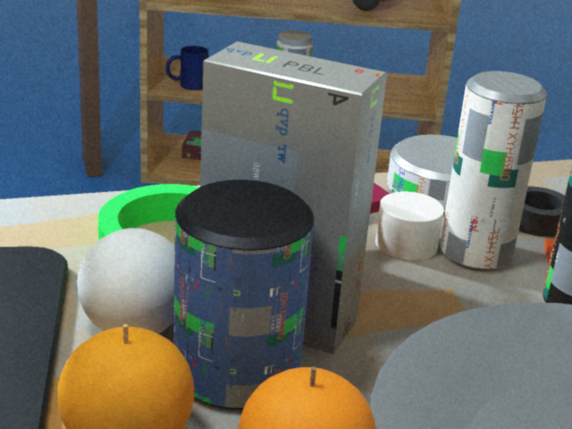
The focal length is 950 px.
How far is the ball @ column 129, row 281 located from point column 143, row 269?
1.0 centimeters.
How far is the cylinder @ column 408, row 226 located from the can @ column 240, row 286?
21.8 centimeters.
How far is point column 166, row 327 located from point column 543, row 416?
22.3 centimeters.
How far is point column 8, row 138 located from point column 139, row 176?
41.2 centimeters.
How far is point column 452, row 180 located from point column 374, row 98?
16.5 centimeters.
